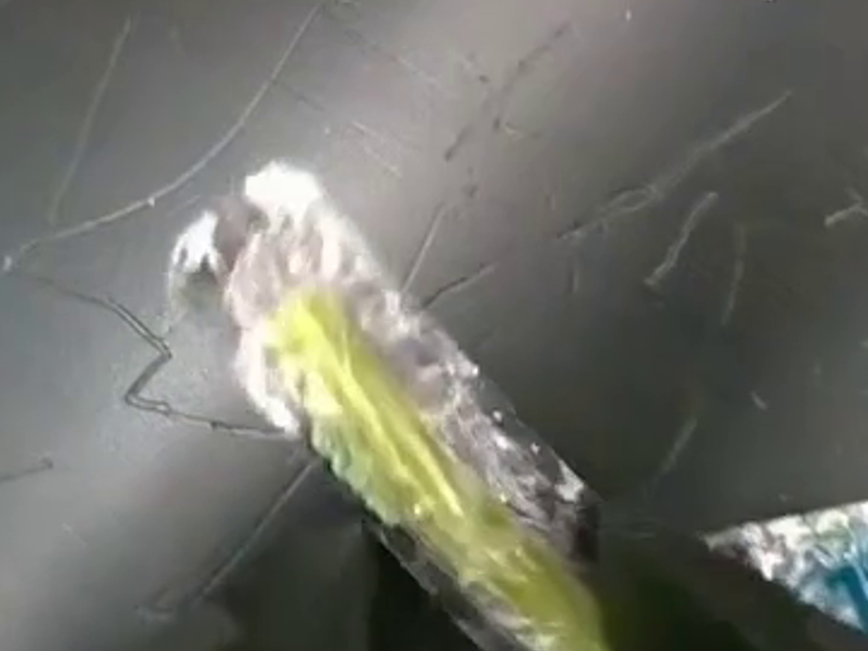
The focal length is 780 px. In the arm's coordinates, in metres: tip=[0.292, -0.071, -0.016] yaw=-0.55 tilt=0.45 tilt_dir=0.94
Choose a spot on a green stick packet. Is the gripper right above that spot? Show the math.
Green stick packet: at (425, 485)
Spot straight below the gripper: (479, 541)
Offset right in the picture ≈ -0.009 m
Offset up in the picture ≈ 0.007 m
Picture right, in the arm's axes = (cos(yaw), sin(yaw)) = (cos(-0.55), sin(-0.55)) = (0.853, -0.523)
Picture up, in the arm's axes = (-sin(yaw), cos(yaw)) = (0.523, 0.853)
Move = offset right × picture right + offset up × picture up = -0.009 × (0.853, -0.523) + 0.007 × (0.523, 0.853) = (-0.004, 0.011) m
Target = tip + move = (0.292, -0.071) + (-0.004, 0.011) = (0.288, -0.060) m
Distance to move = √((-0.004)² + 0.011²) = 0.012 m
Lined up (within 0.02 m)? 0.012 < 0.02, so yes
